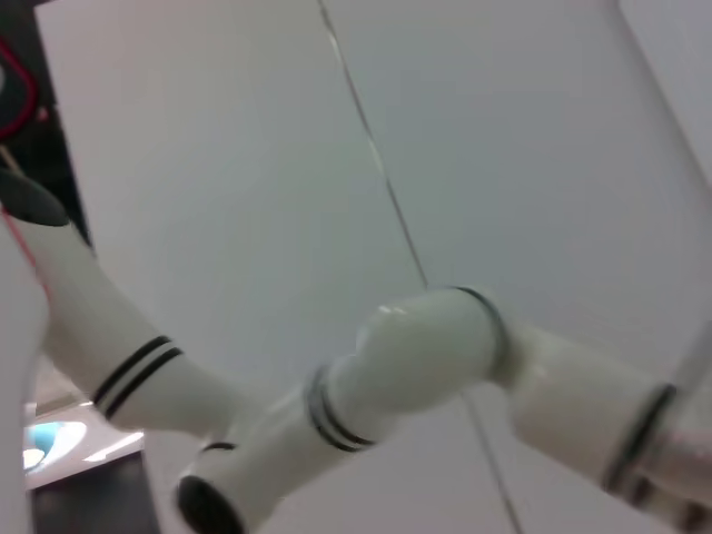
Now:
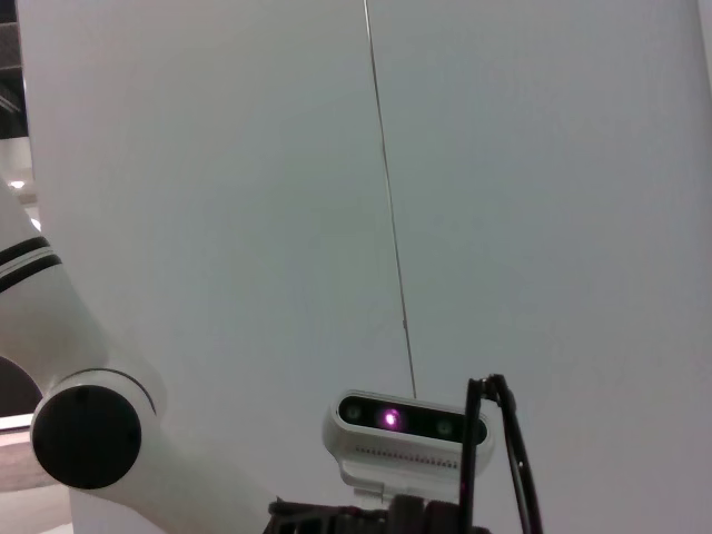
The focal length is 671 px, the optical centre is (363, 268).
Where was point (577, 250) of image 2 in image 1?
[613, 286]
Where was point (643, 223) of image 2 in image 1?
[665, 248]
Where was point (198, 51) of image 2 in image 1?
[242, 199]
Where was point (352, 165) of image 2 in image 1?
[392, 259]
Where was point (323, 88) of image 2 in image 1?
[352, 202]
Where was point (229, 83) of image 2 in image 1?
[273, 218]
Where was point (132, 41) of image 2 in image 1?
[186, 204]
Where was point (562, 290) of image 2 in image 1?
[611, 325]
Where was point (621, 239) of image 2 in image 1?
[650, 267]
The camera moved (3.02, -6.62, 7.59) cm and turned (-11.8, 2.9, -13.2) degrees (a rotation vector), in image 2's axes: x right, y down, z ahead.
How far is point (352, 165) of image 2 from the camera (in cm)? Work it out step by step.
In image 1: (392, 259)
Lens distortion: small
Without the rotation = (392, 259) rotated by (11.8, -2.9, 13.2) degrees = (376, 123)
Parallax in y = 123 − 165 = -42 px
Pixels from centre = 123 − 268 = -145 px
Depth = (focal length × move down − pixels from centre × move ahead) ÷ parallax = (671 × (-6.62) − (-145) × 7.59) ÷ (-42) = (-4442.02 − (-1100.55)) ÷ (-42) = -3341.47 ÷ (-42) = 79.6 cm
